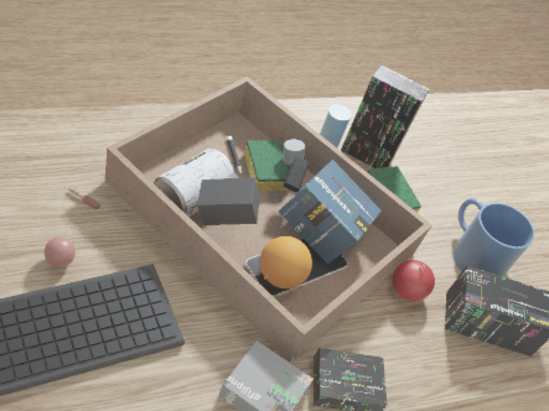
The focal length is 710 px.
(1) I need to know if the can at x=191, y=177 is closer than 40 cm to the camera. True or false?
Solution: False
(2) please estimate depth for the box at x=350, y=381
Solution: 92.3 cm
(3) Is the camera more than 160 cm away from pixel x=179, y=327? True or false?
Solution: False
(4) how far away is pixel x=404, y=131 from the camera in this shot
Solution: 116.4 cm
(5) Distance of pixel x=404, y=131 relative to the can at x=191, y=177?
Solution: 36.8 cm
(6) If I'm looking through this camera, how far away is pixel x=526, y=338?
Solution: 102.7 cm
